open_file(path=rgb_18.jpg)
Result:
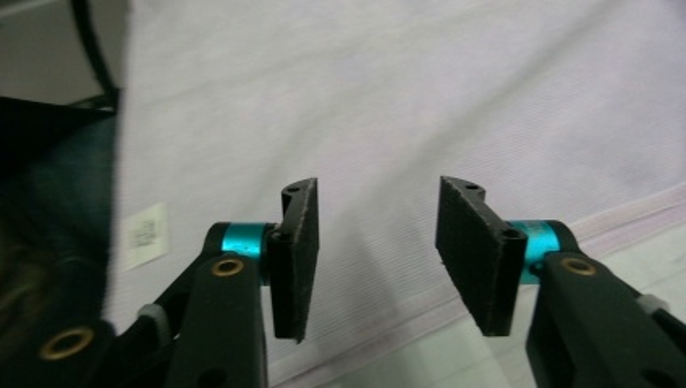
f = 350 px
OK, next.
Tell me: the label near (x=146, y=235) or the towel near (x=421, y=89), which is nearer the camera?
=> the label
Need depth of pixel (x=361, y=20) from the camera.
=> approximately 24.7 cm
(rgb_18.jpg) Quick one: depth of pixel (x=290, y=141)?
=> approximately 18.6 cm
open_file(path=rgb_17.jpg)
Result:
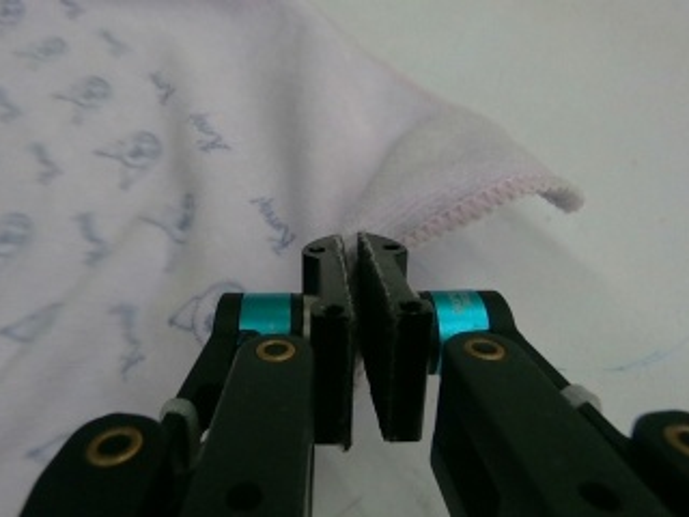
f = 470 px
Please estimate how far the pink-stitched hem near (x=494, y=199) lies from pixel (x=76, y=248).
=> approximately 14.3 cm
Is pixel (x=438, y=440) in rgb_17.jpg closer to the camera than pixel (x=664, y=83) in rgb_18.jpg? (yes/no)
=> yes
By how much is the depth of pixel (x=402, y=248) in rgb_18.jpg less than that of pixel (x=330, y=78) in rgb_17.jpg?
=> 4.6 cm
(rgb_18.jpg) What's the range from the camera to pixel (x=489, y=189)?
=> approximately 15.1 cm
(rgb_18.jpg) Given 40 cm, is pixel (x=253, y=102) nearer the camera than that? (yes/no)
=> yes
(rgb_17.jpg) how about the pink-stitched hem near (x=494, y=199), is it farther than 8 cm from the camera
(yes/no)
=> yes
